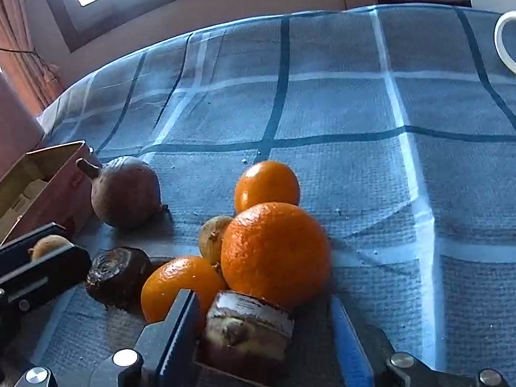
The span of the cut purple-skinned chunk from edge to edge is 3.1 cm.
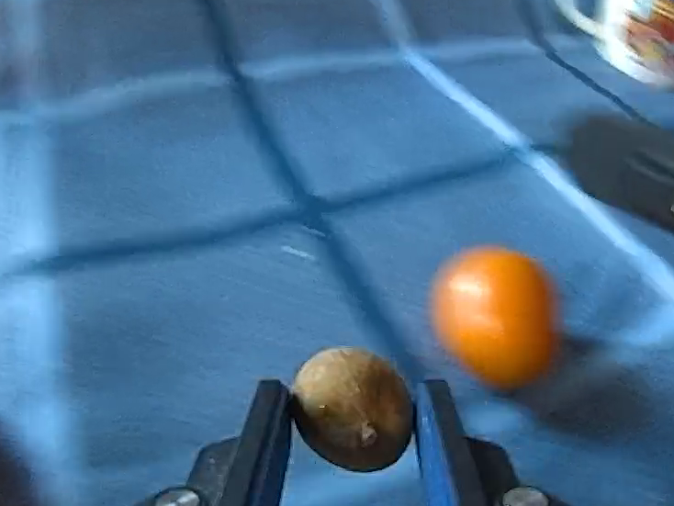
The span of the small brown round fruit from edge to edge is 2.5 cm.
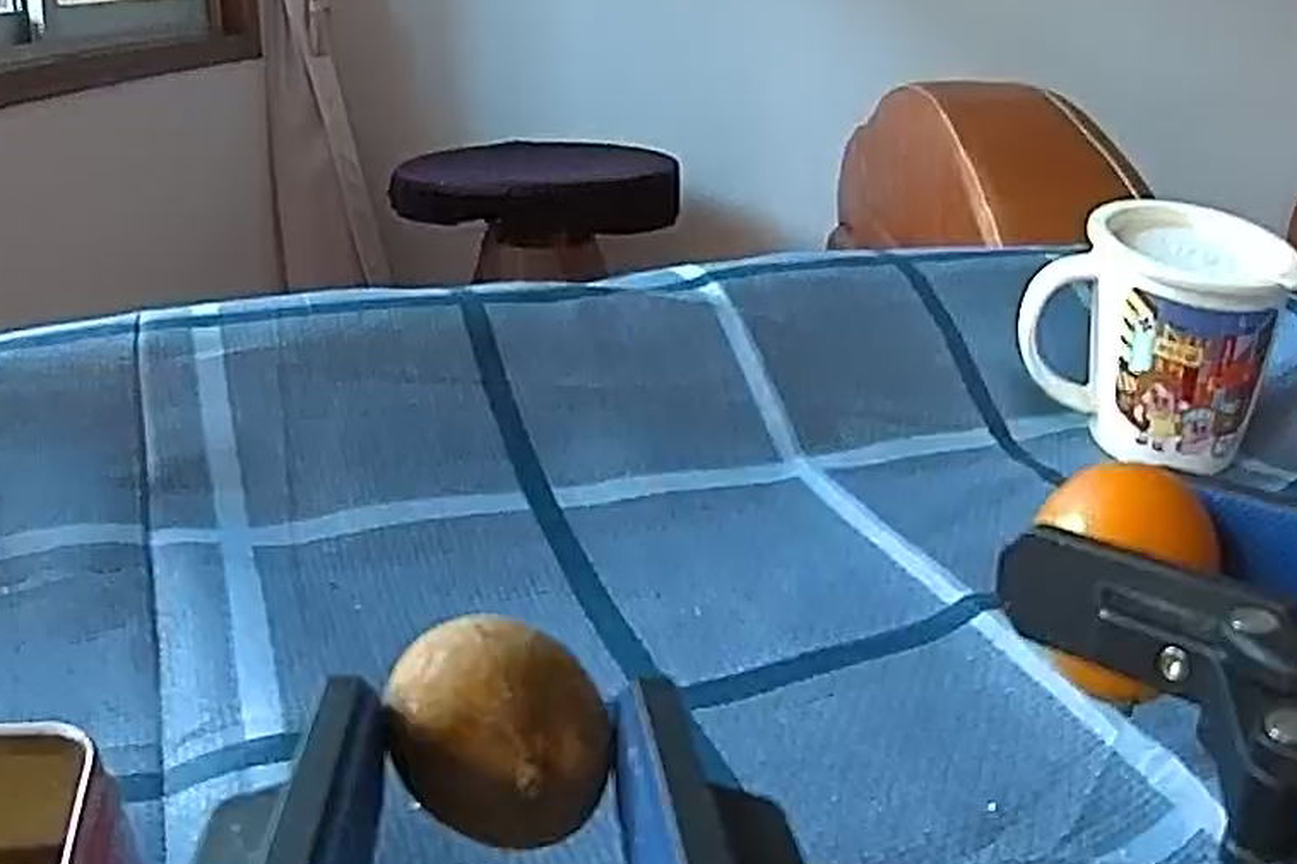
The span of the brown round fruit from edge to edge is 2.9 cm.
